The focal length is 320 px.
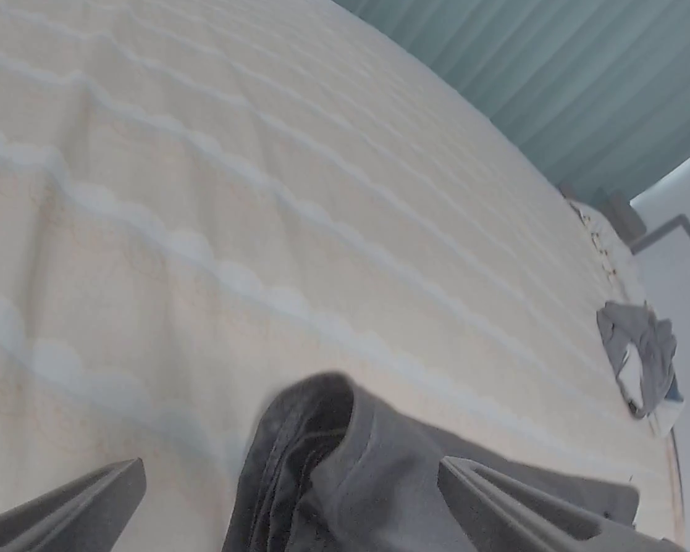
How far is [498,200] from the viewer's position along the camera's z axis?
20.42 inches

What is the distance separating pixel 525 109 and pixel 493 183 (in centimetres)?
115.6

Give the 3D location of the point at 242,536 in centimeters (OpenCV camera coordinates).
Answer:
(-3.5, 9.6, 9.2)

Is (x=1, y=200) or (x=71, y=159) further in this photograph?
(x=71, y=159)

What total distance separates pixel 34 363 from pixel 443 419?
0.214 m

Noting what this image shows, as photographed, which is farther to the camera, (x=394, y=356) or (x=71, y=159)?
(x=394, y=356)

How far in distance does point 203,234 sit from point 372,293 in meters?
0.109

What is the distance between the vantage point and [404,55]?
0.911m

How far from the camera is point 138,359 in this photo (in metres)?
0.103

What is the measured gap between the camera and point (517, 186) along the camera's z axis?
69.8 centimetres

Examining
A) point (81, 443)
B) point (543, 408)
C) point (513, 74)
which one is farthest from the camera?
point (513, 74)

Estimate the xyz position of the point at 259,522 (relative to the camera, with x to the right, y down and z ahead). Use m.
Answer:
(-0.029, 0.092, 0.096)

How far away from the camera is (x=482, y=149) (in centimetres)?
67.8

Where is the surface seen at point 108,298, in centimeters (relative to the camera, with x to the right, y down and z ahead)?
(-9.4, 0.7, 10.7)

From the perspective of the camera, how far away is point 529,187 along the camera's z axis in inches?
32.40

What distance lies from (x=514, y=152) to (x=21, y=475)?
1.289 metres

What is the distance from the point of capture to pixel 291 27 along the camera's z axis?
0.447 m

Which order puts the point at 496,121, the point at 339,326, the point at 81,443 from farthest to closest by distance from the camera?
the point at 496,121, the point at 339,326, the point at 81,443

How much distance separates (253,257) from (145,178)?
0.073m

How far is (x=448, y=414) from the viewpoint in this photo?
0.635 feet

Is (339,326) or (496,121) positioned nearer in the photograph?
(339,326)

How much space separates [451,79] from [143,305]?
160.8 cm

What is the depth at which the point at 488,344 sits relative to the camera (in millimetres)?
263
